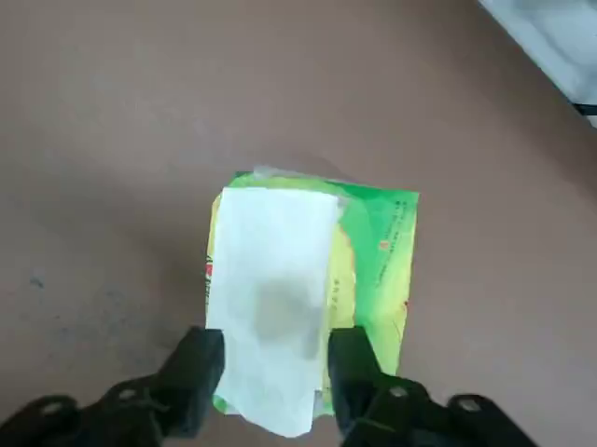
How far into the scene is pixel [388, 400], counting from the camera?
=> ~94 millimetres
From the camera's point of view, is the pack located at [378, 279] more than 500 millimetres away? Answer yes or no.
=> No
What's the depth of pixel [16, 220] in this frame?
=> ~202 millimetres
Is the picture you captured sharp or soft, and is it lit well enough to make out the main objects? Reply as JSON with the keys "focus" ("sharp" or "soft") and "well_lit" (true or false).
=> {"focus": "soft", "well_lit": true}
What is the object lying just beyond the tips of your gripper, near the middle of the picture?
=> A green and yellow packet with a white sheet on it
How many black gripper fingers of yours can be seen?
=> Two
